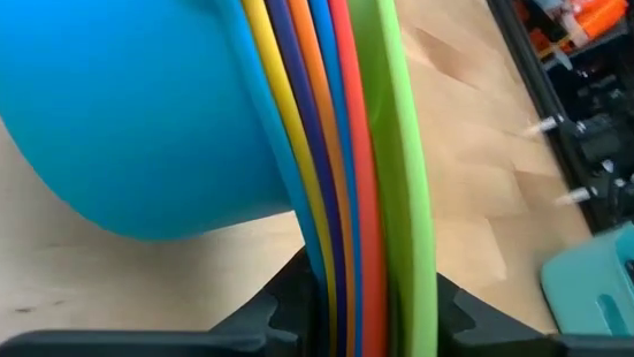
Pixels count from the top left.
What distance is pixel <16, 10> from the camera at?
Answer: Around 0.074 m
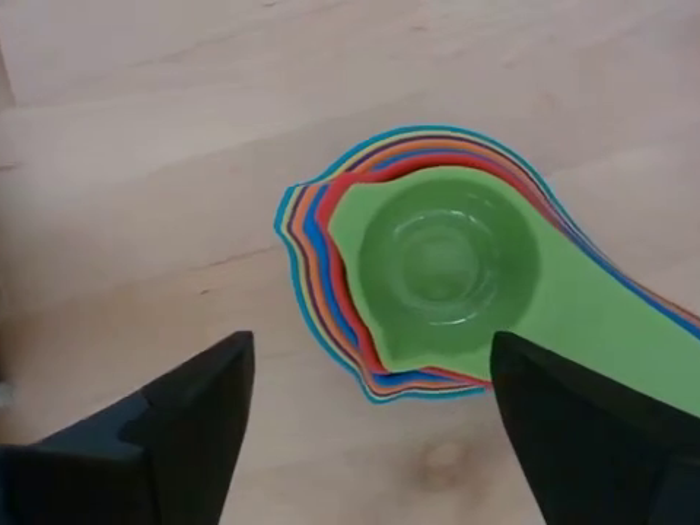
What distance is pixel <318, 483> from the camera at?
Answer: Around 0.207 m
